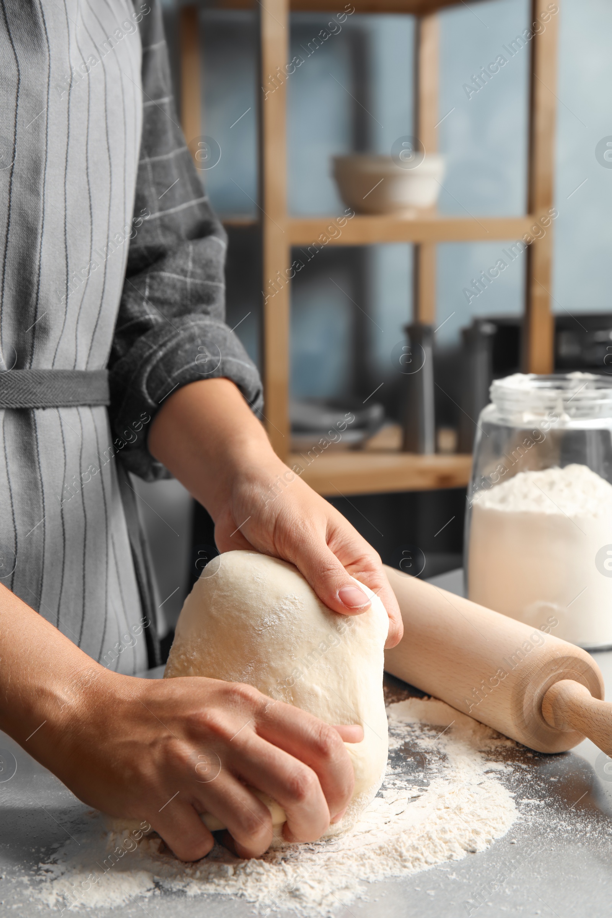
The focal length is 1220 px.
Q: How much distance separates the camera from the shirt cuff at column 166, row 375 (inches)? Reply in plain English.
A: From where the picture was taken, the shirt cuff at column 166, row 375 is about 40.3 in away.
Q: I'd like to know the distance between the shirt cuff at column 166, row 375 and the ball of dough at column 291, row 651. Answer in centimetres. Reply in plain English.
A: The distance separating the shirt cuff at column 166, row 375 and the ball of dough at column 291, row 651 is roughly 28.3 cm.
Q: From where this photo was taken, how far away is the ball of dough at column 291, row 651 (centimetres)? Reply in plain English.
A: The ball of dough at column 291, row 651 is at a depth of 86.3 cm.
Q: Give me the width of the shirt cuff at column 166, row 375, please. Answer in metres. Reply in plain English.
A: Measured across, the shirt cuff at column 166, row 375 comes to 0.135 m.
